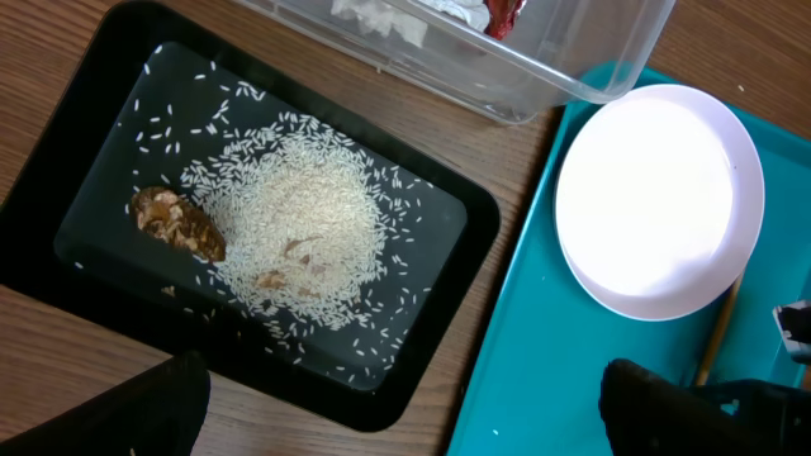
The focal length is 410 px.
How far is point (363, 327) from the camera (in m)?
0.309
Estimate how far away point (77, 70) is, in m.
0.226
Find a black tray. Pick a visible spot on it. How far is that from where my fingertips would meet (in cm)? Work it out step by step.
Where the fingertips would meet: at (402, 374), depth ≈ 9.5 cm
Black tray: at (63, 214), depth ≈ 26.6 cm
Forward = object depth - fingertip depth = 26.6 - 9.5 = 17.1 cm
Right of the fingertips ≈ -22.3 cm
Down from the fingertips ≈ -4.3 cm
Straight-line distance = √(forward² + right² + down²) = √(17.1² + (-22.3)² + (-4.3)²) = 28.4 cm
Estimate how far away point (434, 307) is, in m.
0.310
